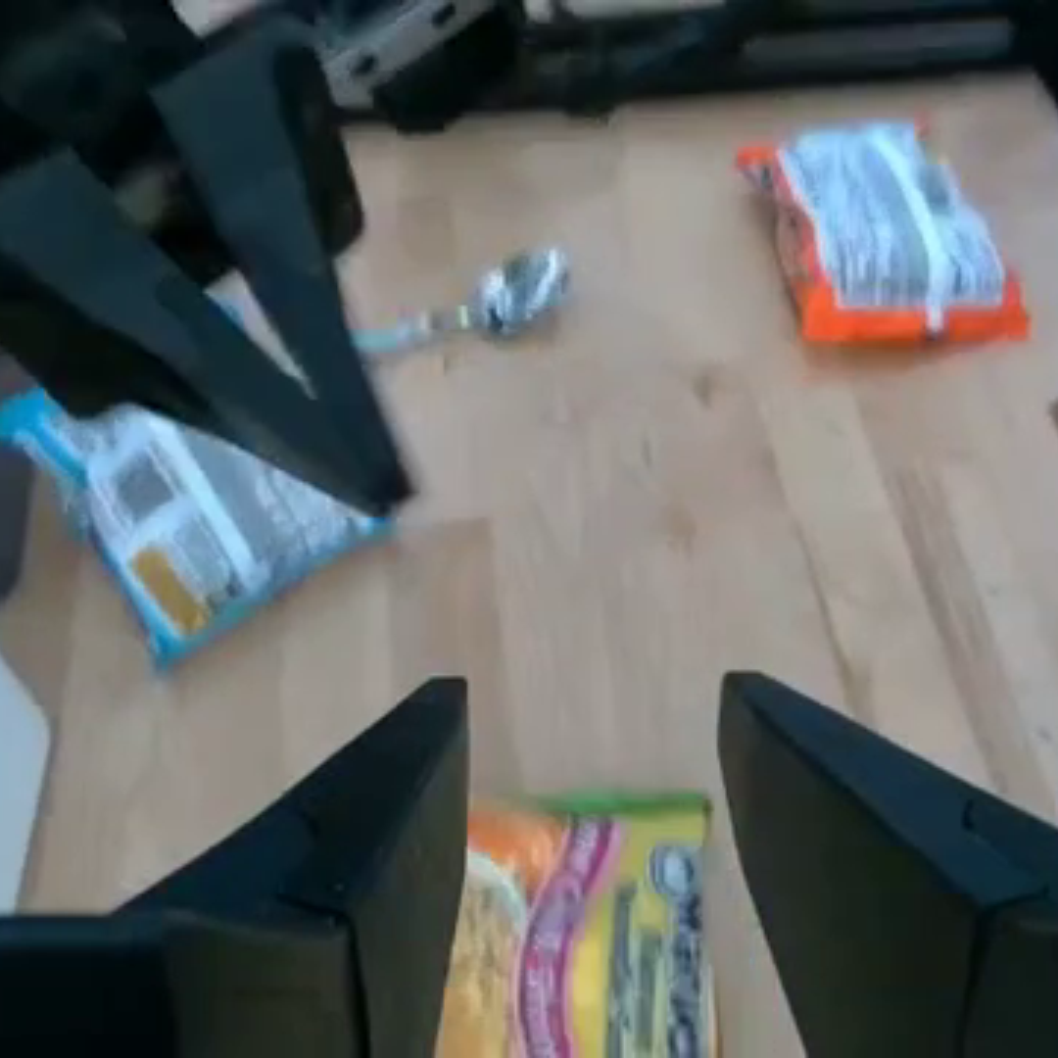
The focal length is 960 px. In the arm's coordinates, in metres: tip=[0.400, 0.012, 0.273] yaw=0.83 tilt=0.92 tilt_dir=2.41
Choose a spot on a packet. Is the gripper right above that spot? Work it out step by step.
Packet: pixel (580, 912)
Going straight down, the gripper lands at: (545, 992)
Gap right in the picture ≈ 0.012 m
Gap up in the picture ≈ 0.025 m
Picture right, in the arm's axes = (cos(yaw), sin(yaw)) = (cos(0.83), sin(0.83)) = (0.675, 0.738)
Picture up, in the arm's axes = (-sin(yaw), cos(yaw)) = (-0.738, 0.675)
Move = gap right × picture right + gap up × picture up = 0.012 × (0.675, 0.738) + 0.025 × (-0.738, 0.675) = (-0.010, 0.026) m
Goal = tip + move = (0.400, 0.012) + (-0.010, 0.026) = (0.390, 0.038) m
Distance to move = √((-0.010)² + 0.026²) = 0.028 m
Lined up (within 0.02 m)? 0.028 ≥ 0.02, so no
